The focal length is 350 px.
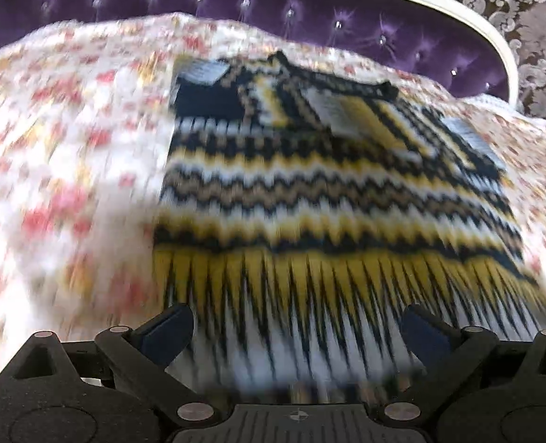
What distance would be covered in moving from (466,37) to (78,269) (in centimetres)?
78.5

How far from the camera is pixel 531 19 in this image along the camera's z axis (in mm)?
532

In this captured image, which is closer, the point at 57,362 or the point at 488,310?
the point at 57,362

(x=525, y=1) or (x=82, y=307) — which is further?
(x=525, y=1)

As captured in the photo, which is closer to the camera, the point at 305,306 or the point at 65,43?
the point at 305,306

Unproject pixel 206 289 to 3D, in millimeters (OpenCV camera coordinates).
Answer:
(-36, 36, 183)

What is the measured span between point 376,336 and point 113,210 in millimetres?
179

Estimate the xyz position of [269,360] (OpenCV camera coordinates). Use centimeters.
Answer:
(-0.2, 6.6, 15.7)

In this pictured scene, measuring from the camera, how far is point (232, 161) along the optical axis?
0.895ft

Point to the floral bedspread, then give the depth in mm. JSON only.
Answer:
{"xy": [43, 178], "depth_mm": 210}

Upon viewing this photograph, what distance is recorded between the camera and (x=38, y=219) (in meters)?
0.185

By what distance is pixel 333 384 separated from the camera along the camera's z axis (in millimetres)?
155

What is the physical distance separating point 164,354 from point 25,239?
13.2 centimetres

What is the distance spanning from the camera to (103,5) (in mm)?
514

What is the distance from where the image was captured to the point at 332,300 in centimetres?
19.5

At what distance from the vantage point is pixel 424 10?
0.568 m

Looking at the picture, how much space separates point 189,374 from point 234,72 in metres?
0.338

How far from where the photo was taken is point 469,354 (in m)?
0.074
